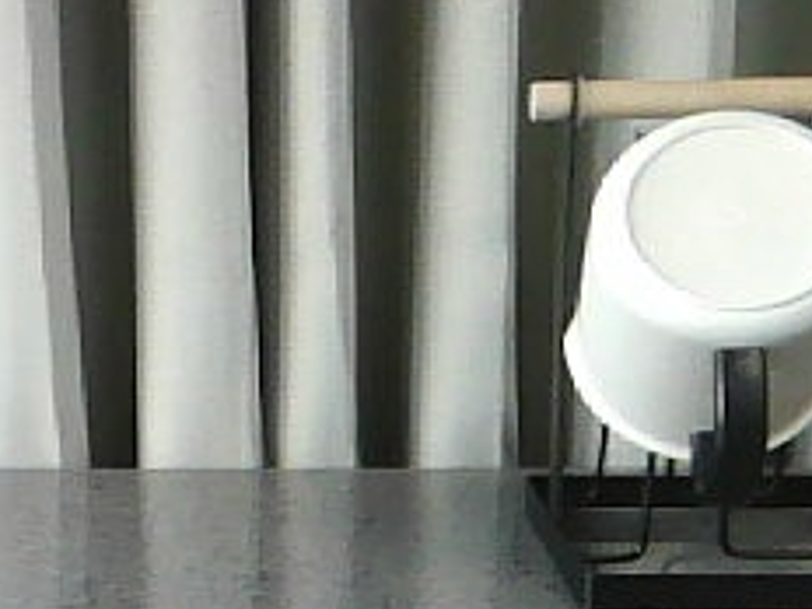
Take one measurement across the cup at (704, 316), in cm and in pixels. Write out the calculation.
True size: about 11.8 cm
Endpoints: (657, 453), (773, 116)
Apparent size = sqrt((773 - 657)^2 + (453 - 116)^2) = 356 px
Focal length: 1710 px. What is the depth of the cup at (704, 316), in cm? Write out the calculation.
Distance from the camera = focal length * true size / apparent size = 1710 * 11.8 / 356 = 56.7 cm
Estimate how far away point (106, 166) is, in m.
0.79
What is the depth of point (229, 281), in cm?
77.6
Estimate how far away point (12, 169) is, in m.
0.76
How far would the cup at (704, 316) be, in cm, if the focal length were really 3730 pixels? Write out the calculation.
Distance from the camera = focal length * true size / apparent size = 3730 * 11.8 / 356 = 123.6 cm
